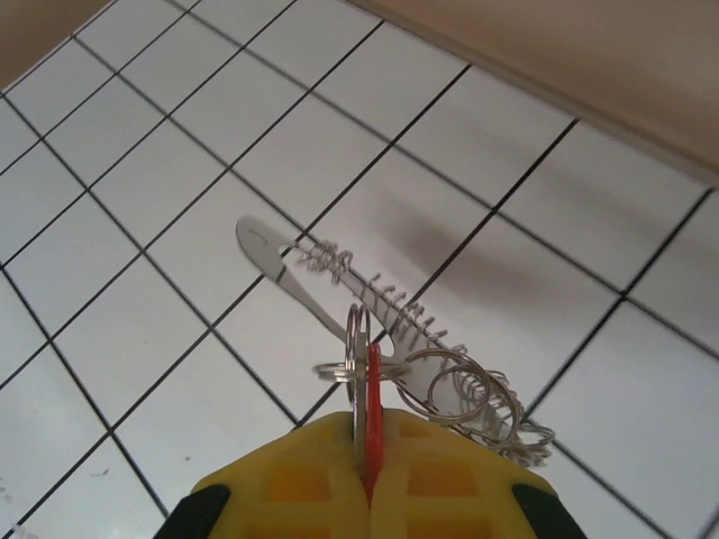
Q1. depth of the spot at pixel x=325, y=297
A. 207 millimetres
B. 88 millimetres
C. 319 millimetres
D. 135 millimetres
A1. C.

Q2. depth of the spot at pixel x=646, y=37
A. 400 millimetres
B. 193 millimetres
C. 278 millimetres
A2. C.

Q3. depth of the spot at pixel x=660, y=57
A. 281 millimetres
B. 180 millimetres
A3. A.

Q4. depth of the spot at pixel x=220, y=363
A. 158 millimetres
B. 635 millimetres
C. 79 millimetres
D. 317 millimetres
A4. D.

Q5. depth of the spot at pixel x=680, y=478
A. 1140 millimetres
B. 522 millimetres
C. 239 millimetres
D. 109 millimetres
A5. C.

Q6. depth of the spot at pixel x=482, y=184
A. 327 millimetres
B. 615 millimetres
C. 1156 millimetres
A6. A.

